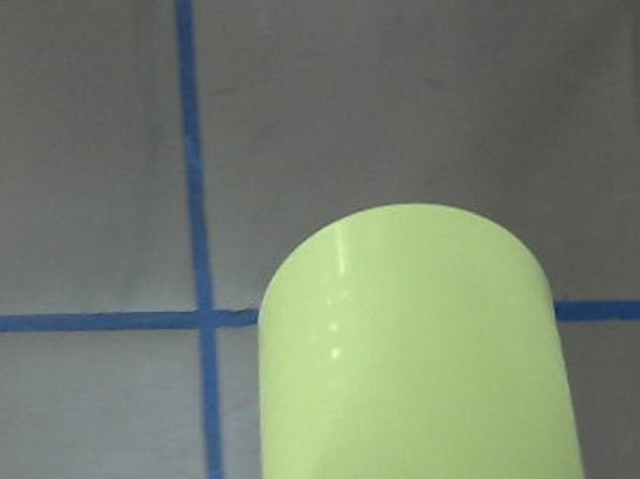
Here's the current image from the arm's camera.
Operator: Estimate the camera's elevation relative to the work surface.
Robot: roughly 15.6 inches
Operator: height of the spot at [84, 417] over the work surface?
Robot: roughly 0.0 inches
